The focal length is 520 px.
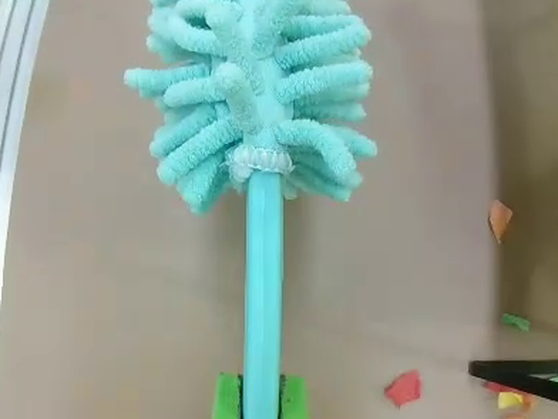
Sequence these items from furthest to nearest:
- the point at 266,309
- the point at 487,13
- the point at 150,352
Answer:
the point at 487,13 → the point at 150,352 → the point at 266,309

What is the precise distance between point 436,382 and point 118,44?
39.4 cm

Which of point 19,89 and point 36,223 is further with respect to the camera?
point 19,89

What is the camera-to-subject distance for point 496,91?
425mm

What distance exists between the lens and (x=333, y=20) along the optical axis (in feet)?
0.456

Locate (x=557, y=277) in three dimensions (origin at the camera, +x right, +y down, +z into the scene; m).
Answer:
(0.242, 0.053, 0.397)

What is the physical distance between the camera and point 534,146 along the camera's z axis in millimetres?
417

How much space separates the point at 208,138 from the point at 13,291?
0.341 meters

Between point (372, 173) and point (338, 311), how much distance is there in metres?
0.113

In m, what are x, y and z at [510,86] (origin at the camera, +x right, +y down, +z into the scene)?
(0.211, -0.114, 0.426)

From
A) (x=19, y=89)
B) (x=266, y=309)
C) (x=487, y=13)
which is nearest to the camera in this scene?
(x=266, y=309)

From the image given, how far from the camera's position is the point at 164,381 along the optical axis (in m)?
0.379

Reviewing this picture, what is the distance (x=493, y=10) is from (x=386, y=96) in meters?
0.151

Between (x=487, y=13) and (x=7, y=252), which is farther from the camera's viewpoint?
(x=487, y=13)

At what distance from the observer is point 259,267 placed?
0.126m

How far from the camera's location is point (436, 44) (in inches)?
17.00

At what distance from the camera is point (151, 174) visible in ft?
1.341

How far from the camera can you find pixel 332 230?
0.402 meters

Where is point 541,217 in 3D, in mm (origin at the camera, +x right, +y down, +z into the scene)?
(228, 3, 406)

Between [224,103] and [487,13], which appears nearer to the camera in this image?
[224,103]

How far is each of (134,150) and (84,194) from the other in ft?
0.183

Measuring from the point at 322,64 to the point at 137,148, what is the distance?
11.95 inches

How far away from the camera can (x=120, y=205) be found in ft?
1.325
